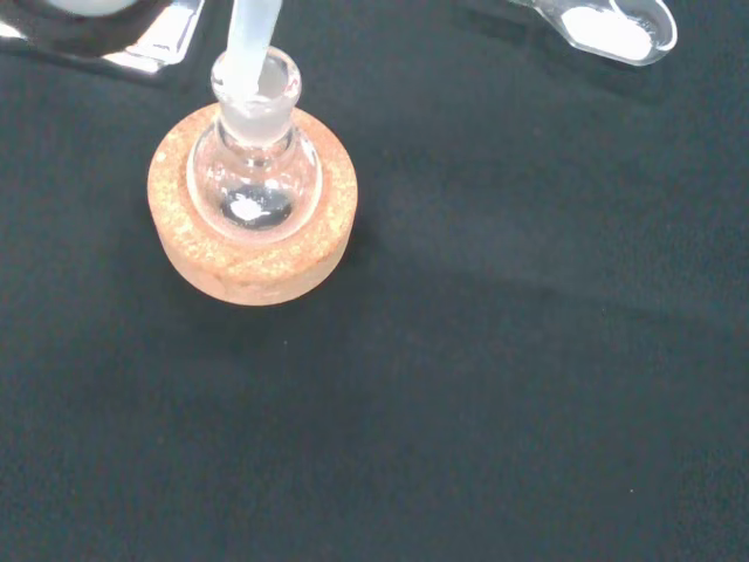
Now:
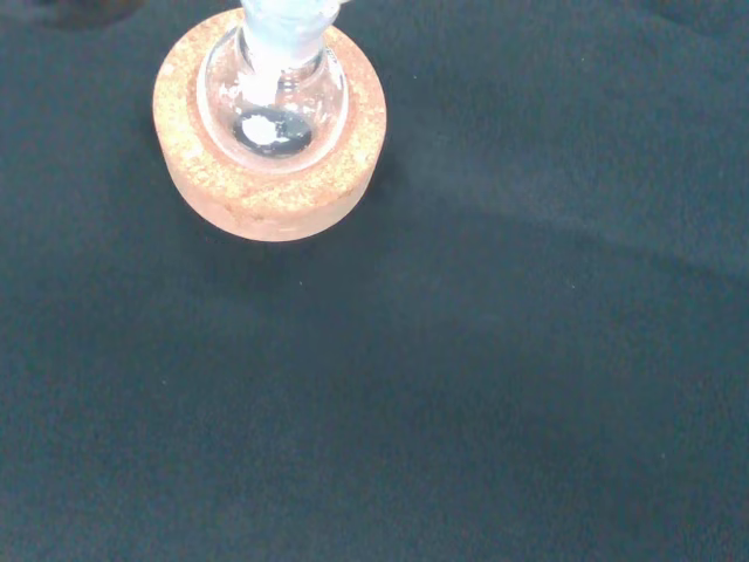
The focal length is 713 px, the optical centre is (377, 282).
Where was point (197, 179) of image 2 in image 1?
[188, 252]
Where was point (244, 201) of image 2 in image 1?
[230, 270]
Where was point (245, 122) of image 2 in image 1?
[231, 200]
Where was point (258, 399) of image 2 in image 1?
[248, 453]
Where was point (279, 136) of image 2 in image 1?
[261, 210]
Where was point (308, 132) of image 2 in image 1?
[287, 206]
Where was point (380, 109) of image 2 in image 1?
[352, 183]
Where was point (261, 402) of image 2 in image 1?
[251, 455]
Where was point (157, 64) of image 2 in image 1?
[150, 152]
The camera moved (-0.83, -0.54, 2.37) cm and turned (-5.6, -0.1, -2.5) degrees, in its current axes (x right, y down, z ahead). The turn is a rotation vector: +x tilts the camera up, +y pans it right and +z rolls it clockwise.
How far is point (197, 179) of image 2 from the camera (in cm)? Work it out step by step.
Match in image 1: (188, 252)
Lens distortion: small
With the camera's turn undone = (188, 252) rotated by (5.6, 0.1, 2.5) degrees = (191, 173)
Shift in x = 191 - 197 = -6 px, too small to triangulate
Depth ≈ 23.2 cm
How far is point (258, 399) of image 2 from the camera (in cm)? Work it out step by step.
Match in image 1: (248, 453)
Lens distortion: small
With the camera's turn undone = (248, 453) rotated by (5.6, 0.1, 2.5) degrees = (246, 375)
Shift in y = 375 - 399 = -24 px
Pixels from centre = 375 - 282 = 93 px
Depth = (focal length · move down - pixels from centre · move ahead) / shift = (713 · (-0.54) - 93 · 2.37) / (-24) = (-385.02 - 220.41) / (-24) = -605.43 / (-24) = 25.2 cm
